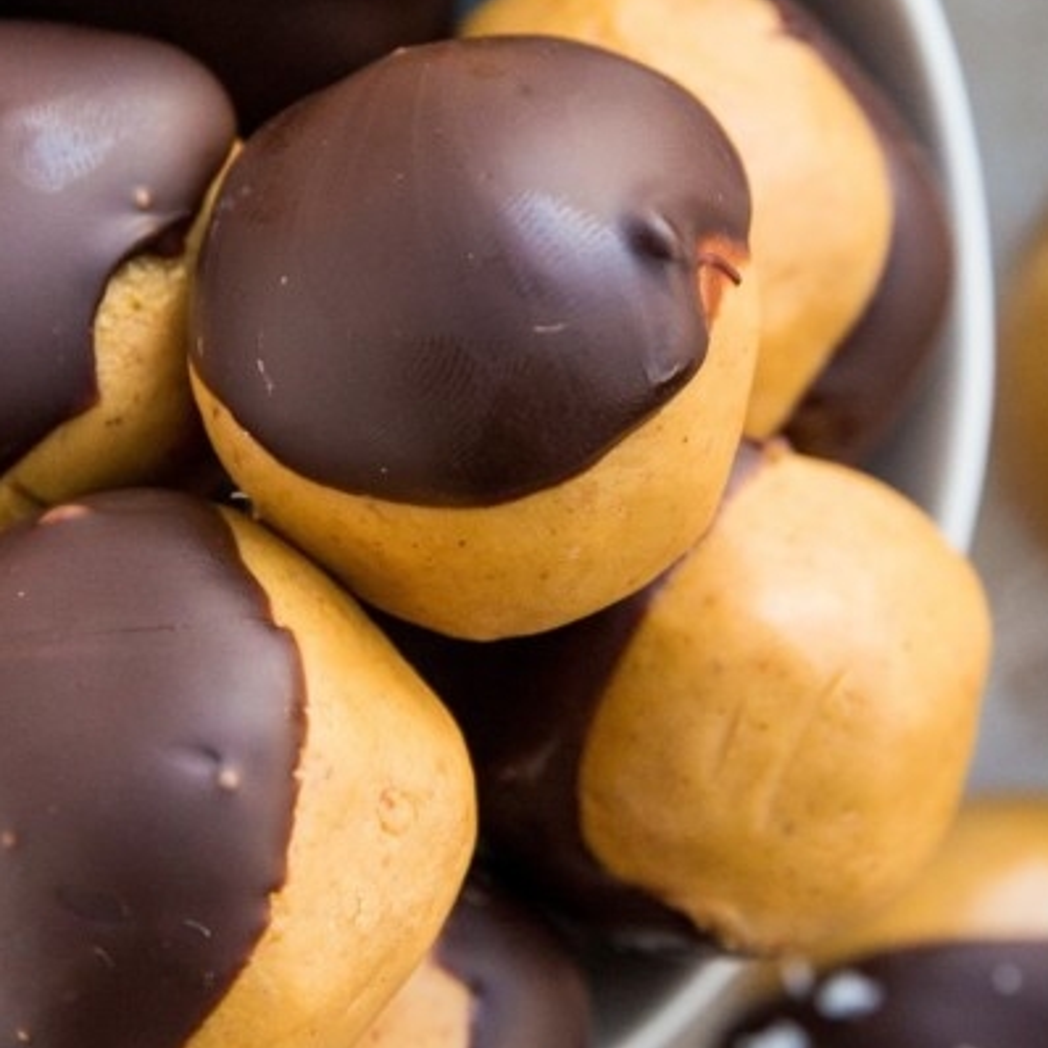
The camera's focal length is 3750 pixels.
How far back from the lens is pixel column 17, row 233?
The camera depth at pixel column 17, row 233 is 0.21 m.
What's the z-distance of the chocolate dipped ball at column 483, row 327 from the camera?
The distance from the camera to the chocolate dipped ball at column 483, row 327 is 0.20 m.
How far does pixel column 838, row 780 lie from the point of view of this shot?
Pixel column 838, row 780 appears at a camera distance of 0.22 m.
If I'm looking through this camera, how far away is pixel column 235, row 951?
Along the camera's viewing axis, pixel column 235, row 951 is 0.20 m out.
